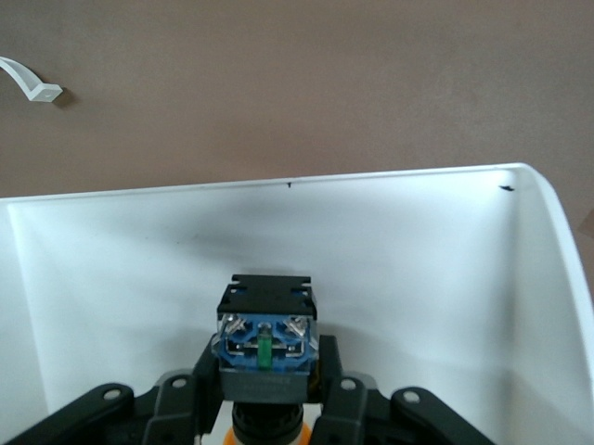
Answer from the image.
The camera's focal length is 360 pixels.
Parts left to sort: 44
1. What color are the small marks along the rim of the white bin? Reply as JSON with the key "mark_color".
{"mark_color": "black"}
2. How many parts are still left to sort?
There are 44 parts left to sort.
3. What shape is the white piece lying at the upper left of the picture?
Curved, with a blocky end
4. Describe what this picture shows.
A black gripper holds a blocky black and clear-blue part over a white bin that sits on a brown surface.
5. Is the spot at pixel [454, 162] less than 71 cm from the camera? (yes/no)
Yes
